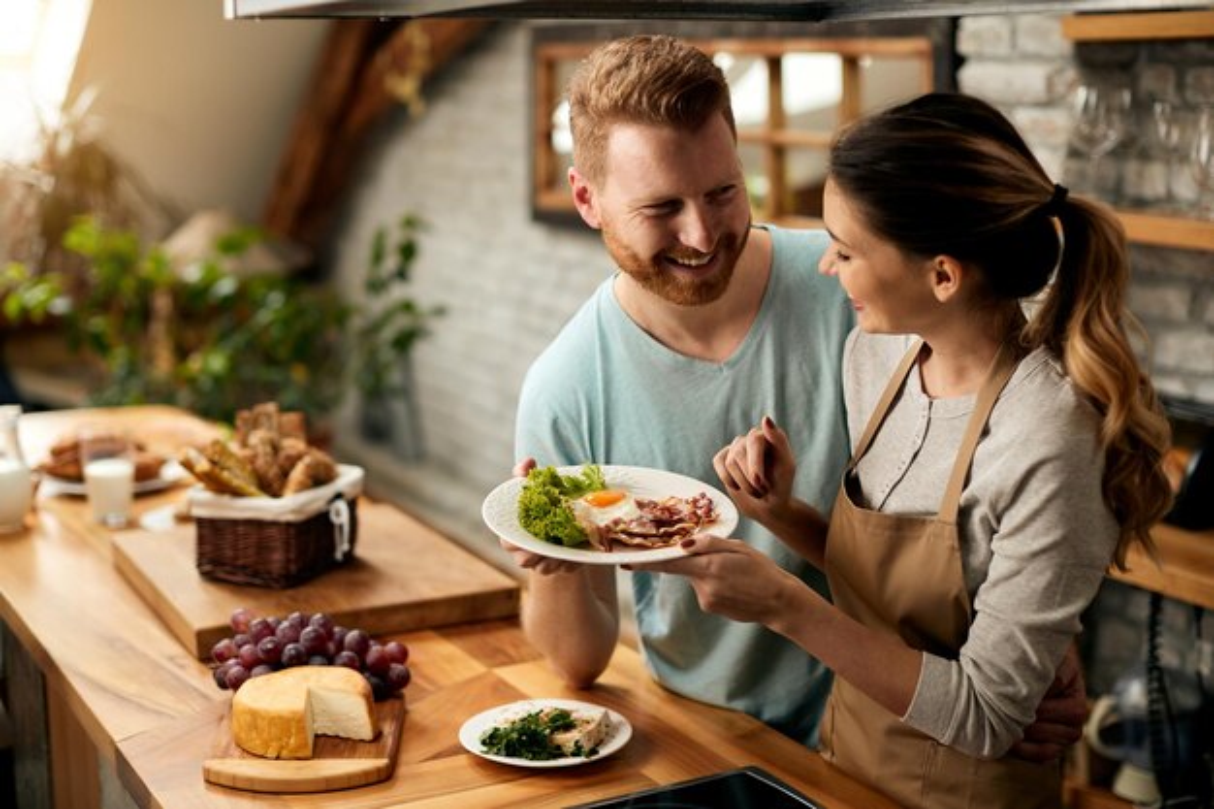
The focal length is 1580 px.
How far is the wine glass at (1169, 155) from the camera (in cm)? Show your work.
Opposite edges: (1162, 100), (1175, 200)
Actual size ≈ 19.9 cm
Size in the image = √((1175 - 1162)² + (200 - 100)²) = 101 px
Depth = focal length × actual size / size in the image = 1580 × 19.9 / 101 = 311.3 cm
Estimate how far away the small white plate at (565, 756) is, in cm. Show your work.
Opposite edges: (457, 735), (632, 735)
Actual size ≈ 22.0 cm
Size in the image = 632 - 457 = 175 px
Depth = focal length × actual size / size in the image = 1580 × 22.0 / 175 = 198.6 cm
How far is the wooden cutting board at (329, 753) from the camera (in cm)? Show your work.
Opposite edges: (202, 771), (401, 739)
Actual size ≈ 23.9 cm
Size in the image = √((401 - 202)² + (771 - 739)²) = 202 px
Depth = focal length × actual size / size in the image = 1580 × 23.9 / 202 = 186.9 cm
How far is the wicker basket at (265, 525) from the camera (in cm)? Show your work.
Opposite edges: (195, 544), (358, 519)
Actual size ≈ 26.0 cm
Size in the image = √((358 - 195)² + (544 - 519)²) = 165 px
Depth = focal length × actual size / size in the image = 1580 × 26.0 / 165 = 249.0 cm
